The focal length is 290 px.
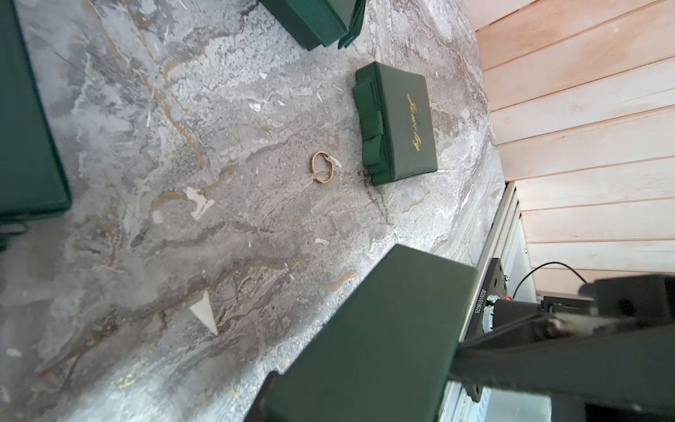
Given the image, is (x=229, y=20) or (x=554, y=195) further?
(x=554, y=195)

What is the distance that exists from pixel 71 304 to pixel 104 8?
106 mm

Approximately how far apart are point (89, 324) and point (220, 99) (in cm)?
10.6

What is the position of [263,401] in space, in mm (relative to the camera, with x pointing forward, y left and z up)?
(74, 20, -47)

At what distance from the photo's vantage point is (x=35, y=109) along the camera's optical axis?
0.070m

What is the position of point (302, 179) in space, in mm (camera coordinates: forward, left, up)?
(181, 22, 18)

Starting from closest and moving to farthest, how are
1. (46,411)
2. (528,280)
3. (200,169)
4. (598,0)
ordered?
1. (46,411)
2. (200,169)
3. (598,0)
4. (528,280)

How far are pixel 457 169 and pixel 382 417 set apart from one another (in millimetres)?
354

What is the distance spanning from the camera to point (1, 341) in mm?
83

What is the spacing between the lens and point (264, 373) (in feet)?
0.495

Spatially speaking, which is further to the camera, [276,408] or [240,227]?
[240,227]

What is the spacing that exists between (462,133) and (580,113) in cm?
26.1

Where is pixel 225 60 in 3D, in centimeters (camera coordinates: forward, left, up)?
(14.7, 5.8, 7.2)

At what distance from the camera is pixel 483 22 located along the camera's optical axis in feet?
1.686

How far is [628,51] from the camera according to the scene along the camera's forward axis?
44.7cm

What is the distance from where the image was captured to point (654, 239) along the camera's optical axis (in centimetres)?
53.8

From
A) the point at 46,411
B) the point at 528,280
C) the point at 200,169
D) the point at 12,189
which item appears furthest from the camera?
the point at 528,280

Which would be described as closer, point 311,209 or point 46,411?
point 46,411

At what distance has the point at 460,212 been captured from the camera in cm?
37.8

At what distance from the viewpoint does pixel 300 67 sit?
18.6 centimetres

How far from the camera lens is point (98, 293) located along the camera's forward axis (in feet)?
0.335

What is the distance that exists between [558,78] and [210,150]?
23.00 inches

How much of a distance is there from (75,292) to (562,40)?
64.5 centimetres
